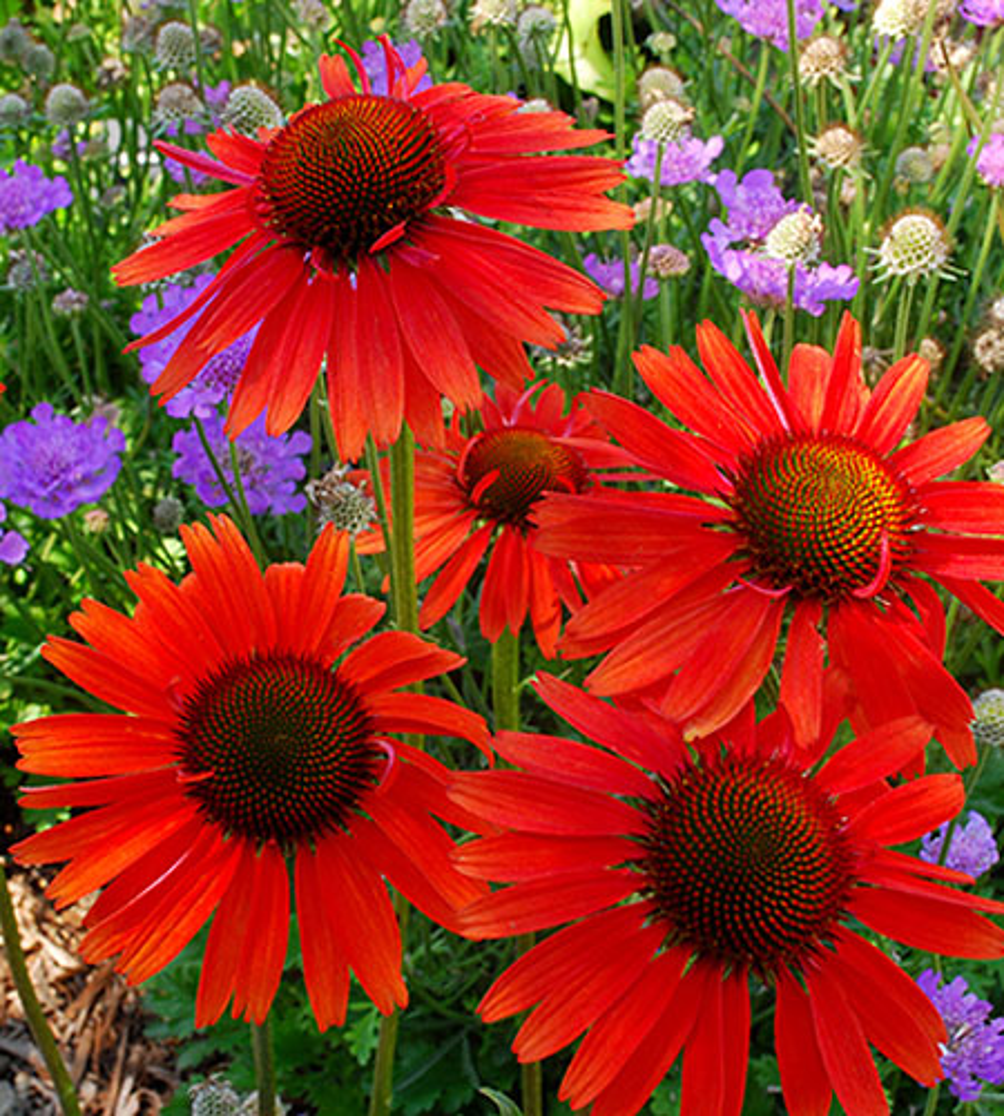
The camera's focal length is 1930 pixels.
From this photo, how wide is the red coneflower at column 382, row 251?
9.3 cm.
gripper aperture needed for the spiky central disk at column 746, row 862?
3.5 cm.
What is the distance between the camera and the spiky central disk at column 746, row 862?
32.4 cm.
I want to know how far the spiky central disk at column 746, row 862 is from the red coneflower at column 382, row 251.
12.8 cm.
